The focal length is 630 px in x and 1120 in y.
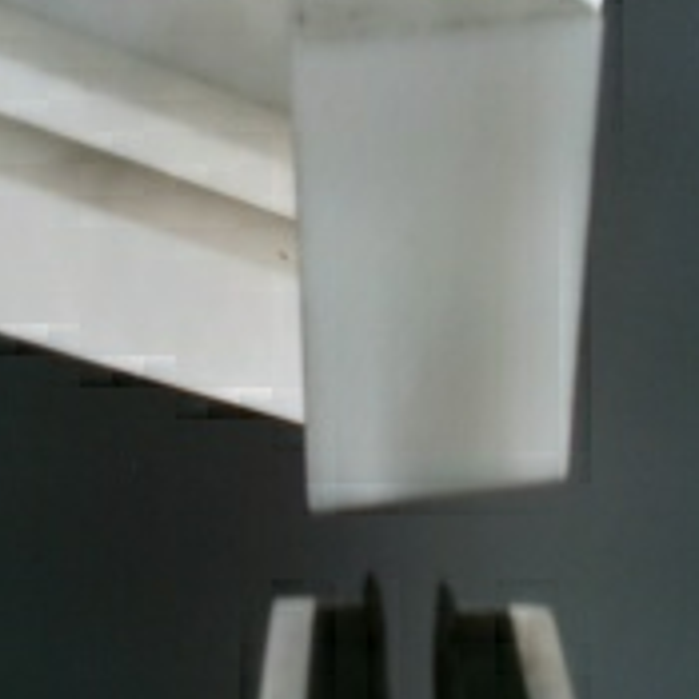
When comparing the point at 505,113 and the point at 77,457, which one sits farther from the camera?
the point at 77,457

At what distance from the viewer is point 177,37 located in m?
0.15

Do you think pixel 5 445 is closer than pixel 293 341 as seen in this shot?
No

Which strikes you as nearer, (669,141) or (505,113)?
(505,113)

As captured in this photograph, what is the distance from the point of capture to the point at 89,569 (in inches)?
7.48

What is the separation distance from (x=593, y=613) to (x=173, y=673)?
0.13 meters

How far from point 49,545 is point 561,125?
17.1 centimetres

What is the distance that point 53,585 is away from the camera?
0.626 ft

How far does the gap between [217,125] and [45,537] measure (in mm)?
97

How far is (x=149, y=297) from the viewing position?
0.14 meters

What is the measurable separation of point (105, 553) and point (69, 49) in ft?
0.28

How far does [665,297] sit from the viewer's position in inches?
6.99

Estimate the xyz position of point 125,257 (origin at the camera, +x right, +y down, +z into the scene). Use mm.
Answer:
(-48, -11, 137)

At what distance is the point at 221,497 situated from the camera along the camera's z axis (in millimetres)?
187

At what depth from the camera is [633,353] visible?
181 millimetres

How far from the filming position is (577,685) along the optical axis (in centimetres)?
21.1

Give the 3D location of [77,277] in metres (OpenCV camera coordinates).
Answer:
(-0.058, -0.009, 0.138)

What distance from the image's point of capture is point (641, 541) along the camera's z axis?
0.20m

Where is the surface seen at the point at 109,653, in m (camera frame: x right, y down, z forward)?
(-0.073, 0.052, 0.198)

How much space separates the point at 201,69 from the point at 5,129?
4.3 centimetres

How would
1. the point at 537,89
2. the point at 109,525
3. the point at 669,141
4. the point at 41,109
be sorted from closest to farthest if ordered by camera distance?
the point at 537,89 → the point at 41,109 → the point at 669,141 → the point at 109,525

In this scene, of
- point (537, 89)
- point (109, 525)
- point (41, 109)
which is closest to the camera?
point (537, 89)

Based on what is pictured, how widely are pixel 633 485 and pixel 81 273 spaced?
0.518ft
